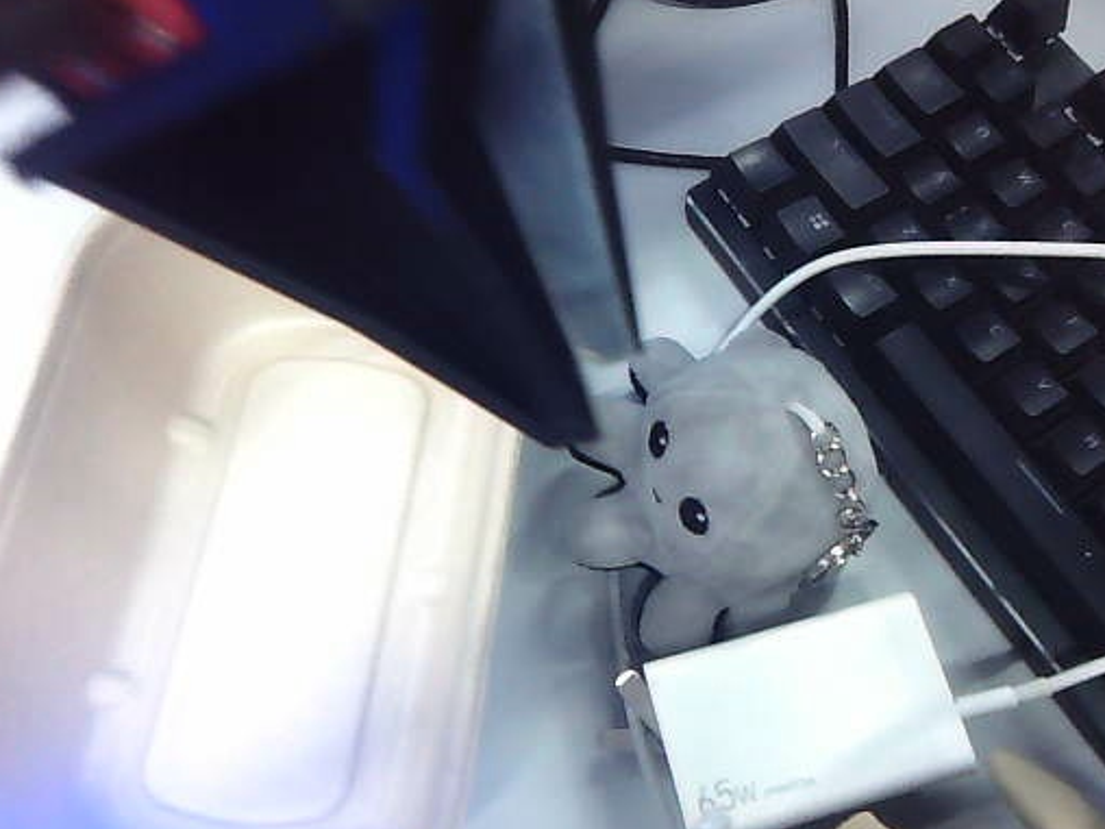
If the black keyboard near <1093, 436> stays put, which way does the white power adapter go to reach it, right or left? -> right
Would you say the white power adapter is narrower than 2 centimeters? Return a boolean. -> False
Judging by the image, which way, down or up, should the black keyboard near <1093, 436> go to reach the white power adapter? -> down
